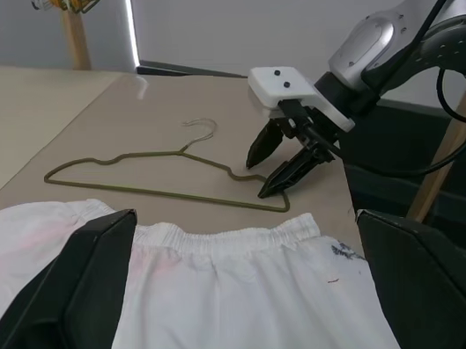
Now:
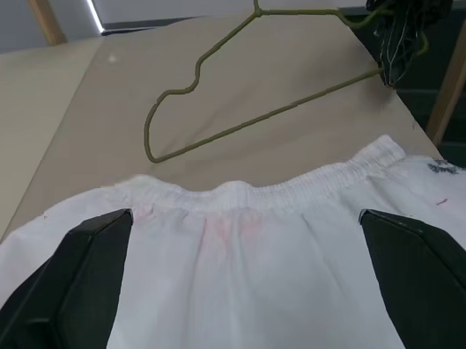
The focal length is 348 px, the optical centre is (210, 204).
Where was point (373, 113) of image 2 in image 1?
[317, 193]
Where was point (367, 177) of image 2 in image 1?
[282, 245]
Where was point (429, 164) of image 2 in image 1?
[332, 246]
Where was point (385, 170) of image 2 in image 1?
[298, 243]
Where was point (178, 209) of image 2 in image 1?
hidden
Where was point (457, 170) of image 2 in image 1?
[352, 257]
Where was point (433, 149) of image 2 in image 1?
[356, 236]
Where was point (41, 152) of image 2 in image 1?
[26, 160]
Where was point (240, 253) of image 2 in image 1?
[147, 285]
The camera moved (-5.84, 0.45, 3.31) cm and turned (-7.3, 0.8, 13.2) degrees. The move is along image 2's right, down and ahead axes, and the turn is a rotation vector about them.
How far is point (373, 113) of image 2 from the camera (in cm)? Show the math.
In image 1: (317, 193)
Lens distortion: small
Corrected for the turn = (317, 193) rotated by (7.3, -0.8, -13.2) degrees = (303, 125)
Disparity in x = 303 - 373 = -70 px
Pixels from centre = 303 - 210 = 93 px
Depth = (focal length * move right - pixels from centre * move ahead) / disparity = (348 * (-5.84) - 93 * 3.31) / (-70) = (-2032.32 - 307.83) / (-70) = -2340.15 / (-70) = 33.4 cm
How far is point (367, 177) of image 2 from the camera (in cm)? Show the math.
In image 1: (282, 245)
Lens distortion: small
Corrected for the turn = (282, 245) rotated by (7.3, -0.8, -13.2) degrees = (279, 184)
Disparity in x = 279 - 367 = -88 px
Pixels from centre = 279 - 210 = 69 px
Depth = (focal length * move right - pixels from centre * move ahead) / disparity = (348 * (-5.84) - 69 * 3.31) / (-88) = (-2032.32 - 228.39) / (-88) = -2260.71 / (-88) = 25.7 cm
